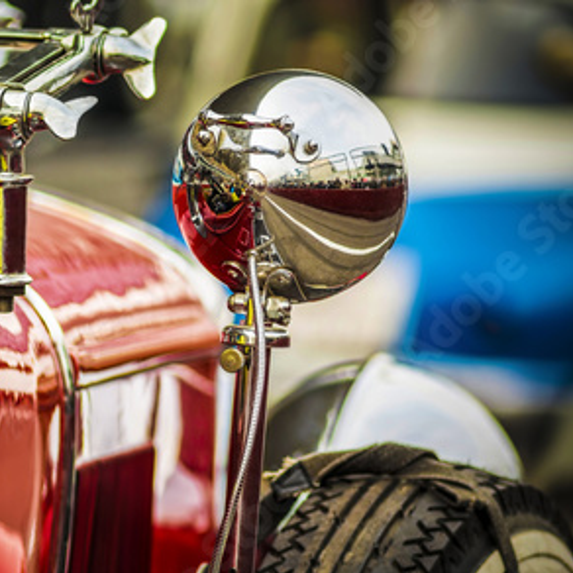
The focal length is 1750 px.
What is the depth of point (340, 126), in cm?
127.8
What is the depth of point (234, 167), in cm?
126.4
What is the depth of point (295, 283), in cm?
128.6
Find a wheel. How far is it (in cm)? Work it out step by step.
Location: (418, 540)
Edge pixels: (265, 548), (572, 540)
Size in pixels = sqrt((572 - 265)**2 + (548 - 540)**2) = 307 px
Actual size ~ 25.0 cm
Depth = focal length * actual size / size in pixels = 1750 * 25.0 / 307 = 142.5 cm
